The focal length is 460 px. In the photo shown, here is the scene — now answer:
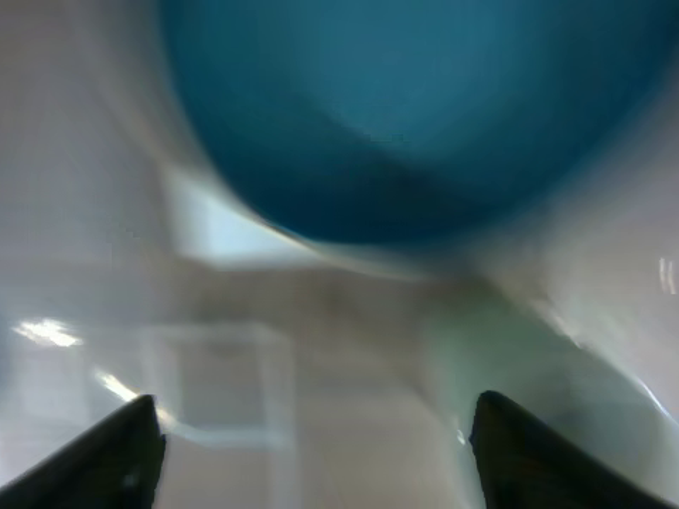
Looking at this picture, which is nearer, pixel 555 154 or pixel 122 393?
pixel 555 154

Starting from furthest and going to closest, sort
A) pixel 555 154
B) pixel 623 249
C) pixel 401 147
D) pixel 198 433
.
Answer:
pixel 198 433 → pixel 623 249 → pixel 401 147 → pixel 555 154

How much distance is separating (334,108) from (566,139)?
9.9 cm

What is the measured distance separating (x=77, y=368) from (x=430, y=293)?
21.4 centimetres

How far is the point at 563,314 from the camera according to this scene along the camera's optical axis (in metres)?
0.28

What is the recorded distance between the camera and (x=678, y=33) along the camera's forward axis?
17.4 centimetres

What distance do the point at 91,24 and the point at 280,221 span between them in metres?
0.14

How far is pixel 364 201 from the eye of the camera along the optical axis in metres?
0.21

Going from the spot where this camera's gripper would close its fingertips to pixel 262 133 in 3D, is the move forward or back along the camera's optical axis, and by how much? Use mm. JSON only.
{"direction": "forward", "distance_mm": 105}

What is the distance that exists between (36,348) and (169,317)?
0.08 meters

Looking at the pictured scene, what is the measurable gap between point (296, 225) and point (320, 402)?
0.460 feet

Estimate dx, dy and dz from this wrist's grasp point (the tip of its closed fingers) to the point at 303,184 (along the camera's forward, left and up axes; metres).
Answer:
(0.110, 0.012, 0.065)

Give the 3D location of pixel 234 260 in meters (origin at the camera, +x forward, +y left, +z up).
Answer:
(0.253, 0.059, -0.003)

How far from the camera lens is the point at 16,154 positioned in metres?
0.23

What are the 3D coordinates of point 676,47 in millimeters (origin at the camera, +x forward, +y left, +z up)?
(175, -126, 77)

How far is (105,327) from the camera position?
0.854 ft

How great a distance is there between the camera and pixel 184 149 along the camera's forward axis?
233mm

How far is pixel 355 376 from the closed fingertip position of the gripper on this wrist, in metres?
0.19

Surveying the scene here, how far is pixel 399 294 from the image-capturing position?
26.4 cm

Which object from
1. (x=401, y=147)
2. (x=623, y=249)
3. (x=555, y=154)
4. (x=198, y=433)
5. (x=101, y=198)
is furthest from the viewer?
(x=198, y=433)

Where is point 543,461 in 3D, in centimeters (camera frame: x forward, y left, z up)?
(6.8, -3.0, -3.0)

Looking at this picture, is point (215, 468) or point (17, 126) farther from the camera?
point (215, 468)

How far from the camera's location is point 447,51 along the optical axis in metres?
0.20

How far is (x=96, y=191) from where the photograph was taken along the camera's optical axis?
0.778 feet

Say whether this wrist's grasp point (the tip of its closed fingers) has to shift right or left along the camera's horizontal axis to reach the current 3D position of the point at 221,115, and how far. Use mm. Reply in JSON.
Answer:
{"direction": "left", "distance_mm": 44}

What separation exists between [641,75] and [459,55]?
0.231ft

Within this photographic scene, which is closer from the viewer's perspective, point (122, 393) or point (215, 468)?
point (122, 393)
